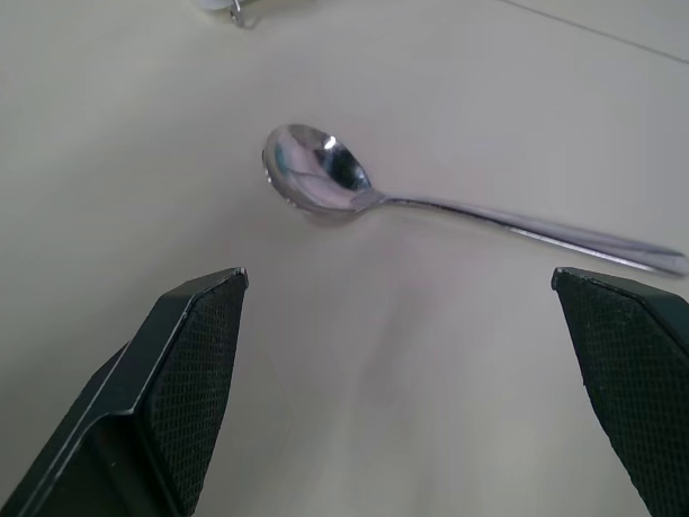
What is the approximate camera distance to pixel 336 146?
0.194m

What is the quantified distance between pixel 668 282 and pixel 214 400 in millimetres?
181

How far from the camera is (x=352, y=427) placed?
13.9 centimetres

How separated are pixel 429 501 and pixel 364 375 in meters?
0.041

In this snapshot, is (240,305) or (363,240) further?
(363,240)

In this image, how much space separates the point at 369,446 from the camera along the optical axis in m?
0.137

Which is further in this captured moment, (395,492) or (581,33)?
(581,33)

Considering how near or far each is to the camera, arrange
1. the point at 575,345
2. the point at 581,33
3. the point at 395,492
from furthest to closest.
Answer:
1. the point at 581,33
2. the point at 395,492
3. the point at 575,345

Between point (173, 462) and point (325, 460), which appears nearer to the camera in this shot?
point (173, 462)

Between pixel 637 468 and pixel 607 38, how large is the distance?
0.957 ft

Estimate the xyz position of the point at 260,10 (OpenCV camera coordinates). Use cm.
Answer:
(-5.0, -14.7, 26.0)

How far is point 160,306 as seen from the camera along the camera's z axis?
0.073 m

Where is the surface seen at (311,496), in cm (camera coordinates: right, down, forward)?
(-0.9, 6.8, 12.5)

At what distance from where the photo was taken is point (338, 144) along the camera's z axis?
19.5 cm

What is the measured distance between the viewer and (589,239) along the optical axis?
185mm

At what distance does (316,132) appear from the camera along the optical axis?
0.644ft

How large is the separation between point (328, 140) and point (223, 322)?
127 mm

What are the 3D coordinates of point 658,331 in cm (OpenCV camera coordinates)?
(4.8, 1.1, 6.9)

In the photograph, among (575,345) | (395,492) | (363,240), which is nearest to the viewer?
(575,345)

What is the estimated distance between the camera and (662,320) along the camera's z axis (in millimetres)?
70

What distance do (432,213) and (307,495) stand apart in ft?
0.376

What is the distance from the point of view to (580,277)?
0.094 m
